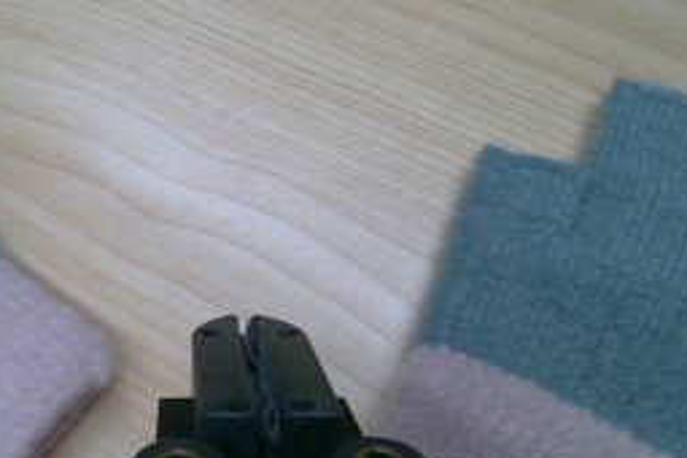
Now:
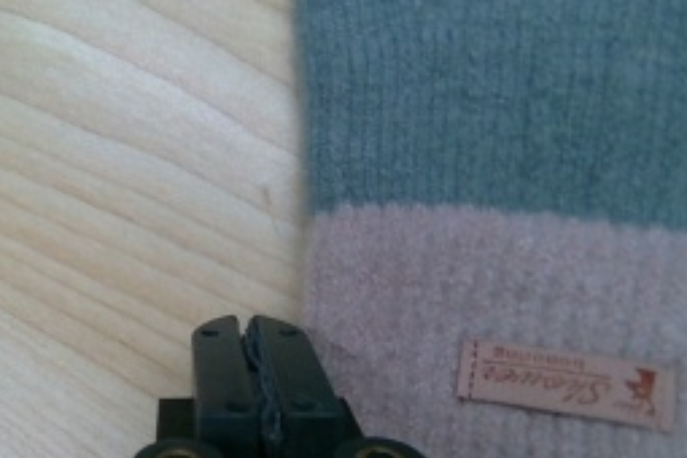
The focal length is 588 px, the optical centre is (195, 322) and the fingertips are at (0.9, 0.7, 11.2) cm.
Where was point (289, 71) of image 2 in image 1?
[439, 241]
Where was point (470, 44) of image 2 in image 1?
[578, 273]
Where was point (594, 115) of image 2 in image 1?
[651, 358]
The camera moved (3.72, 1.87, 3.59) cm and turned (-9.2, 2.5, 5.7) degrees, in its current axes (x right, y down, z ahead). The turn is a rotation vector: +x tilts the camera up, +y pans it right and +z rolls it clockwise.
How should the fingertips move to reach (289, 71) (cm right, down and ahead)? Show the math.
Same point in image 1: (439, 241)
Lens distortion: small
Without the rotation = (439, 241) rotated by (9.2, -2.5, -5.7) degrees = (404, 121)
Shift in x = 404 - 289 = 115 px
Pixels from centre = 404 - 195 = 209 px
Depth = (focal length * move right - pixels from centre * move ahead) / shift = (588 * 3.72 - 209 * 3.59) / 115 = (2187.36 - 750.31) / 115 = 1437.05 / 115 = 12.5 cm
Right of the camera = (x - centre x) * depth / focal length = (289 - 195) * 12.5 / 588 = 2.0 cm
Down from the camera = (y - centre y) * depth / focal length = (71 - 322) * 12.5 / 588 = -5.3 cm
Offset = (right, down, depth) - fingertips = (2.0, -5.3, 12.5) - (0.9, 0.7, 11.2) = (1.1, -6.0, 1.3) cm
Between the fingers? no
